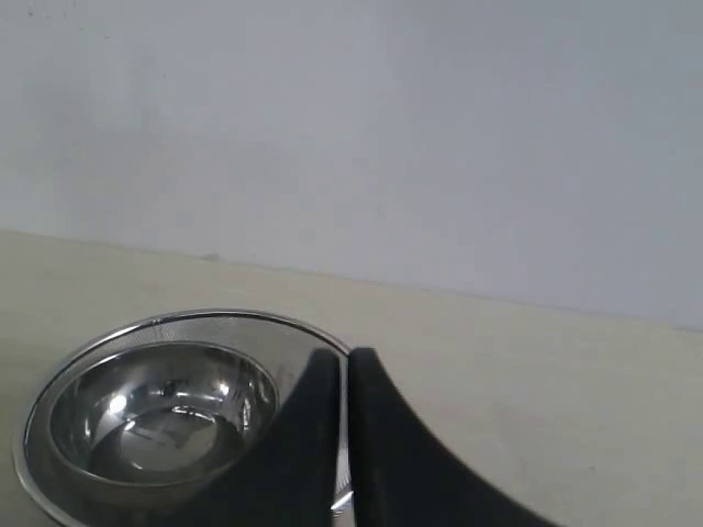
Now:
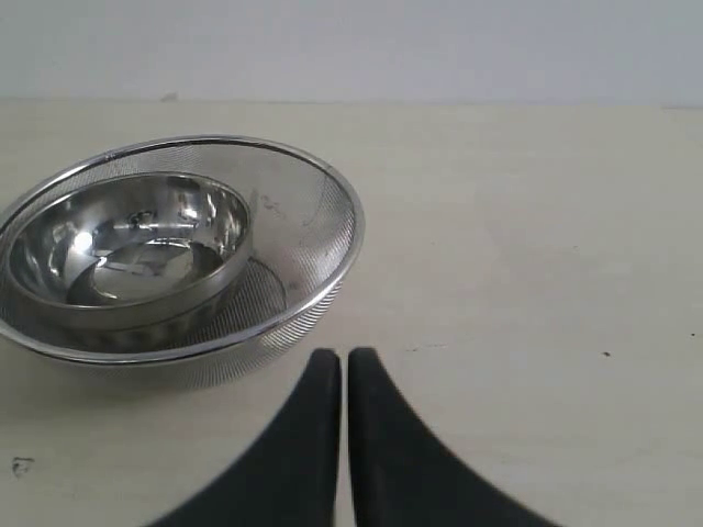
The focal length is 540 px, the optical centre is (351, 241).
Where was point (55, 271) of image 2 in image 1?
[88, 433]
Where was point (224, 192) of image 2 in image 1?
[255, 369]
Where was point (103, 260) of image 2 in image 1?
[131, 424]
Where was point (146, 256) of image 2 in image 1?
[172, 425]
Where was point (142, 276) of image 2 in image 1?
[165, 446]
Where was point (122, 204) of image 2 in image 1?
[160, 370]
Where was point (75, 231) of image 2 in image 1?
[113, 392]
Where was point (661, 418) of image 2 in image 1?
out of view
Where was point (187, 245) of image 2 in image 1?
[212, 418]
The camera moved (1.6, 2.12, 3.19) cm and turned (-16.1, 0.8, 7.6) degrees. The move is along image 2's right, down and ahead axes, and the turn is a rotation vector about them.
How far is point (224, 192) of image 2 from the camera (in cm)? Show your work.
Same point in image 1: (255, 369)
Lens distortion: small
With the camera's turn undone = (255, 369) rotated by (16.1, -0.8, -7.6) degrees = (257, 227)
Shift in y = 227 − 192 = 35 px
Pixels from centre = 227 − 241 = -14 px
Depth = (focal length × move down − pixels from centre × move ahead) ÷ shift = (540 × 2.12 − (-14) × 3.19) ÷ 35 = (1144.8 − (-44.66)) ÷ 35 = 1189.46 ÷ 35 = 34.0 cm
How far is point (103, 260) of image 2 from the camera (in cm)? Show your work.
Same point in image 1: (131, 424)
Lens distortion: small
With the camera's turn undone = (131, 424) rotated by (16.1, -0.8, -7.6) degrees = (150, 293)
Shift in x = 150 − 103 = 47 px
Pixels from centre = 150 − 351 = -201 px
Depth = (focal length × move right − pixels from centre × move ahead) ÷ shift = (540 × 1.6 − (-201) × 3.19) ÷ 47 = (864 − (-641.19)) ÷ 47 = 1505.19 ÷ 47 = 32.0 cm
